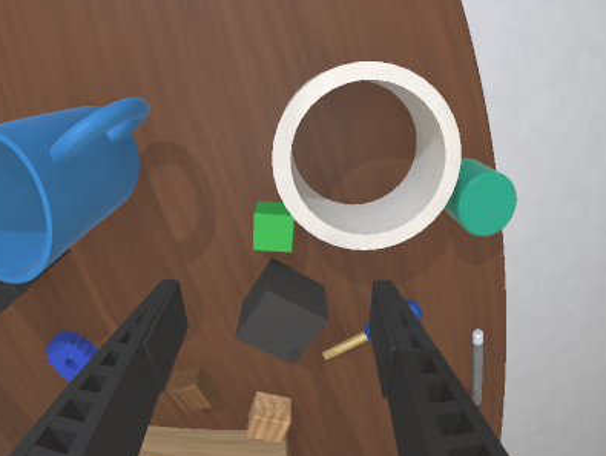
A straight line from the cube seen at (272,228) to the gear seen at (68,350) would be 20.8 centimeters long.
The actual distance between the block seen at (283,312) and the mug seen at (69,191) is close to 13.1 centimeters.
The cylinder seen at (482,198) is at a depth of 19.4 centimeters.
